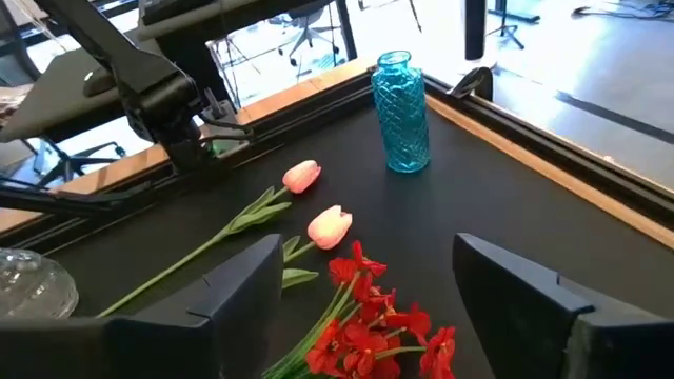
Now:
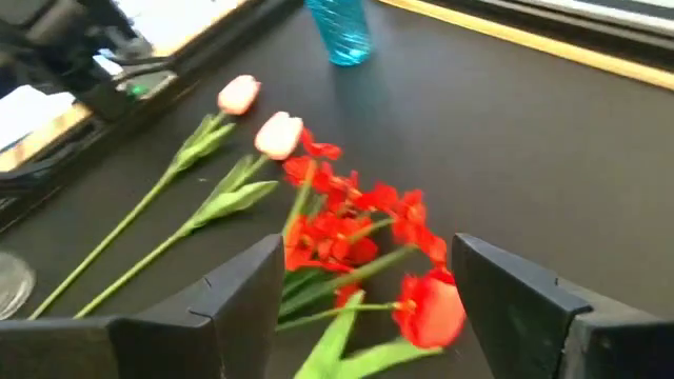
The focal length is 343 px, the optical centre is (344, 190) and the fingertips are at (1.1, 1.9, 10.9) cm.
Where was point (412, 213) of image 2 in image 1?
[442, 351]
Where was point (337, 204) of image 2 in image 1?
[371, 317]
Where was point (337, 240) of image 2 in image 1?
[364, 354]
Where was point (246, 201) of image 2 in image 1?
[286, 284]
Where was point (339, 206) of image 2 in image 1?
[373, 319]
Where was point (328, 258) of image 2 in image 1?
[351, 371]
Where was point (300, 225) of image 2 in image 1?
[332, 329]
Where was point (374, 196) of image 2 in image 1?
[408, 318]
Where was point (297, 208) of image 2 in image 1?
[332, 311]
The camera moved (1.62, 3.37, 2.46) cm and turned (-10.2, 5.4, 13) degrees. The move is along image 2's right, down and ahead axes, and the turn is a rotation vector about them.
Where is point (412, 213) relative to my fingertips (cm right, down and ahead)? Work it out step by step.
Same point in image 1: (442, 351)
Lens distortion: small
Corrected for the turn = (442, 351) rotated by (10.2, -5.4, -13) degrees = (428, 259)
Disparity in y = 259 - 213 = 46 px
Pixels from centre = 259 - 190 = 69 px
Depth = (focal length * move down - pixels from centre * move ahead) / disparity = (343 * 3.37 - 69 * 2.46) / 46 = (1155.91 - 169.74) / 46 = 986.17 / 46 = 21.4 cm
Right of the camera = (x - centre x) * depth / focal length = (412 - 344) * 21.4 / 343 = 4.2 cm
Down from the camera = (y - centre y) * depth / focal length = (213 - 190) * 21.4 / 343 = 1.4 cm
Offset = (right, down, depth) - fingertips = (4.2, 1.4, 21.4) - (1.1, 1.9, 10.9) = (3.1, -0.5, 10.5) cm
Is that point where the fingertips would close? no
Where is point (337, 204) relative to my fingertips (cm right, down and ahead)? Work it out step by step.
Same point in image 1: (371, 317)
Lens distortion: small
Corrected for the turn = (371, 317) rotated by (10.2, -5.4, -13) degrees = (358, 246)
Disparity in y = 246 - 204 = 42 px
Pixels from centre = 246 - 190 = 56 px
Depth = (focal length * move down - pixels from centre * move ahead) / disparity = (343 * 3.37 - 56 * 2.46) / 42 = (1155.91 - 137.76) / 42 = 1018.15 / 42 = 24.2 cm
Right of the camera = (x - centre x) * depth / focal length = (337 - 344) * 24.2 / 343 = -0.5 cm
Down from the camera = (y - centre y) * depth / focal length = (204 - 190) * 24.2 / 343 = 1.0 cm
Offset = (right, down, depth) - fingertips = (-0.5, 1.0, 24.2) - (1.1, 1.9, 10.9) = (-1.6, -0.9, 13.3) cm
Is that point where the fingertips would close? no
